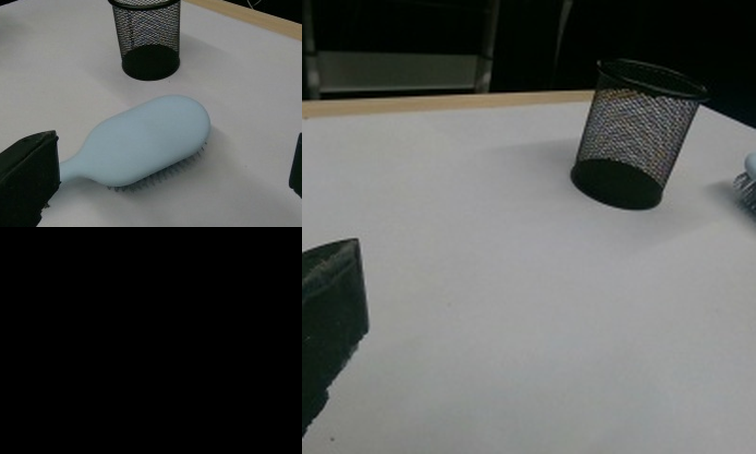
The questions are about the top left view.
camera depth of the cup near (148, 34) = 271mm
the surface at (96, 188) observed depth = 217mm
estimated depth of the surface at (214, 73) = 316mm
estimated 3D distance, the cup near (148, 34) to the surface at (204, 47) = 123mm
